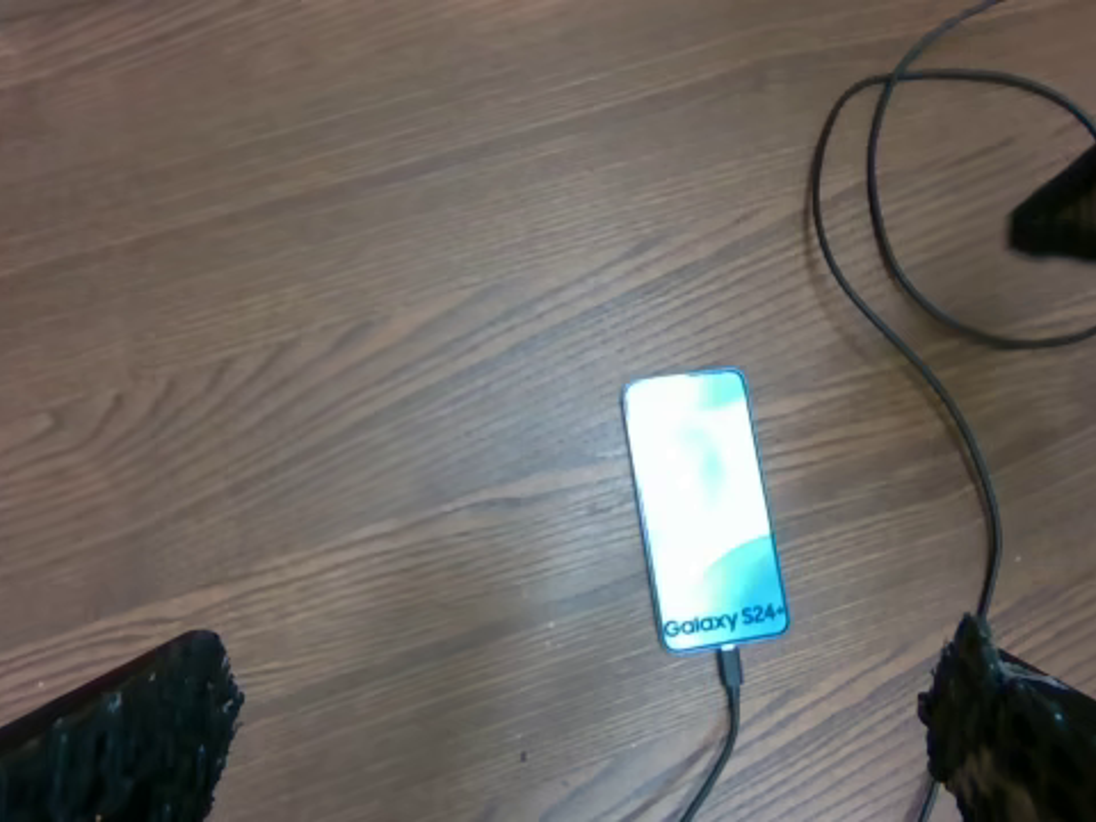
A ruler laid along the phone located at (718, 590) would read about 6 inches.
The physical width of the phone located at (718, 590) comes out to 3 inches.
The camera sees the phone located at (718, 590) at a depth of 17 inches.
